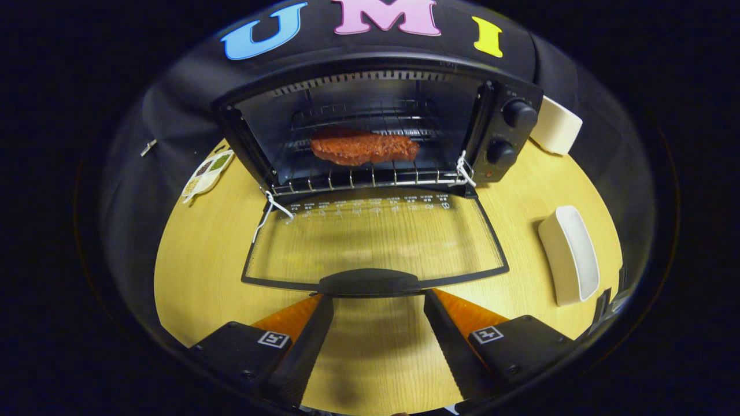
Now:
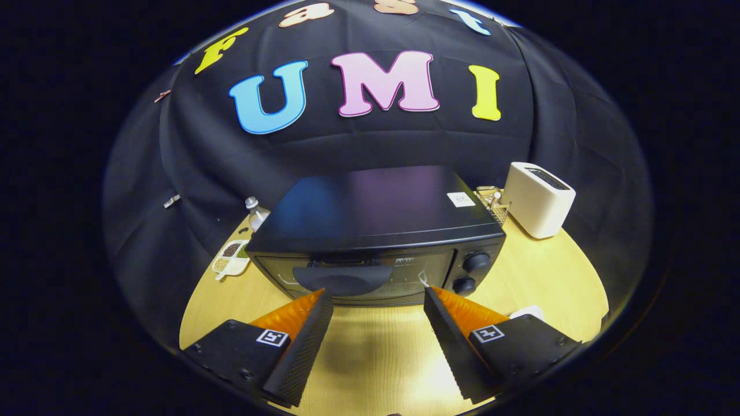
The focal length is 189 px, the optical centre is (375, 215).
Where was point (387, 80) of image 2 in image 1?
[388, 10]
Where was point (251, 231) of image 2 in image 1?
[228, 149]
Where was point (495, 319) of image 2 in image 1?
on the gripper
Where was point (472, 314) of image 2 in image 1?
on the gripper
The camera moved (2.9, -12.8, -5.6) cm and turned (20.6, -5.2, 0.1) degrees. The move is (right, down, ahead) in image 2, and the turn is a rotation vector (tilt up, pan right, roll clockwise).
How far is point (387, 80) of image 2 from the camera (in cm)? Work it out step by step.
In image 1: (388, 10)
Lens distortion: too large to triangulate
Depth: about 48.4 cm
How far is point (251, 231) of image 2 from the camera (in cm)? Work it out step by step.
In image 1: (228, 149)
Lens distortion: too large to triangulate
Depth: about 55.7 cm
